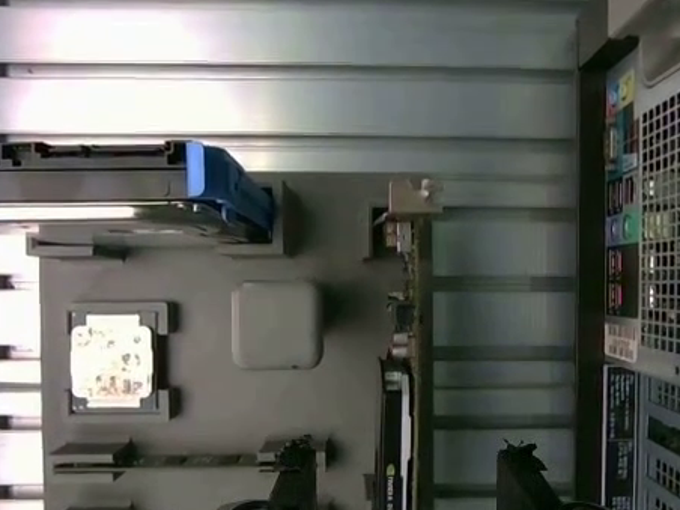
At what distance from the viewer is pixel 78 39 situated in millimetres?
349

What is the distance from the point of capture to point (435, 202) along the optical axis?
21.1cm

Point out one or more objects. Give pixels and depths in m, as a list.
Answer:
- gpu (399,415): 0.251 m

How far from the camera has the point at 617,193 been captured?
300 mm

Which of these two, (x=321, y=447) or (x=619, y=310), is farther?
(x=321, y=447)

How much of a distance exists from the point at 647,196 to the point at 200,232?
201 mm

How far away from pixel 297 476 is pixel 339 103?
0.250 m

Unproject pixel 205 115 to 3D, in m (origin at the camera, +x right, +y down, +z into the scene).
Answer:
(-0.075, -0.079, 0.343)

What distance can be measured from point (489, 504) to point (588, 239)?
0.160 metres

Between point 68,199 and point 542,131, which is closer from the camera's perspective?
point 68,199

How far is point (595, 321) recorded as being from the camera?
12.33 inches

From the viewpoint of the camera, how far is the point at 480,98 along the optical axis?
33.6cm

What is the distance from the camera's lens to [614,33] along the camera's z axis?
27.8 centimetres

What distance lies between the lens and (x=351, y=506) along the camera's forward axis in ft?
1.065

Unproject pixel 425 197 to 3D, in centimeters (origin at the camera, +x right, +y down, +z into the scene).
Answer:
(3.0, -2.0, 21.1)

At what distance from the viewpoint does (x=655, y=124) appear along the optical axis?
0.264 metres

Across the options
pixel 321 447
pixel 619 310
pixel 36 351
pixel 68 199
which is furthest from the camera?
pixel 36 351

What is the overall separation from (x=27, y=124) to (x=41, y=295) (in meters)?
0.098
